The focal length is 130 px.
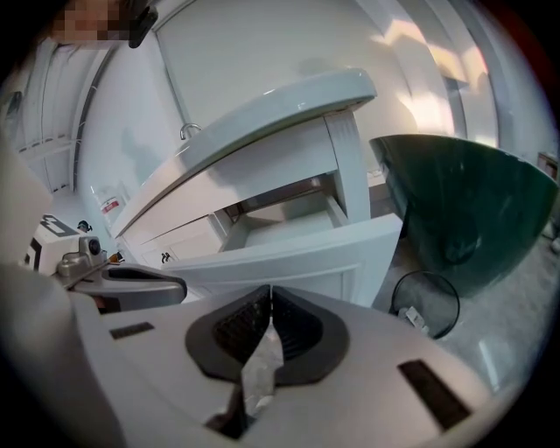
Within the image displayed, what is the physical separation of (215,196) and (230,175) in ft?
0.19

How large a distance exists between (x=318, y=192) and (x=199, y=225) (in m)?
0.30

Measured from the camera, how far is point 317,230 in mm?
289

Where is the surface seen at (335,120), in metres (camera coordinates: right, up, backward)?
(0.091, 0.160, -0.165)

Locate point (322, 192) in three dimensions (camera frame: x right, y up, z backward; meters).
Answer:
(0.114, 0.076, -0.317)

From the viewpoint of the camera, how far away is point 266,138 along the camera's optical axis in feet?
0.64

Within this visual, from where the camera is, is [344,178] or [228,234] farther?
[228,234]

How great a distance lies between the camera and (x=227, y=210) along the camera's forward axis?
35.3cm

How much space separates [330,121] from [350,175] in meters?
0.10

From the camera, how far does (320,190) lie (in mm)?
330

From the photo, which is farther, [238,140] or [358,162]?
[358,162]

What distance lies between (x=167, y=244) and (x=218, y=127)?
40.6 centimetres

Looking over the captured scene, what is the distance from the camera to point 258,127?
156 mm

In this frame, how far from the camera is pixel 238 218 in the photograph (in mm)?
368

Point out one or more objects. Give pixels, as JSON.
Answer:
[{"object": "panel", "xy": [292, 259]}]

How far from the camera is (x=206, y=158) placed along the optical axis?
0.619ft

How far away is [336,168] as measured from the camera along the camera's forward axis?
20.4 cm
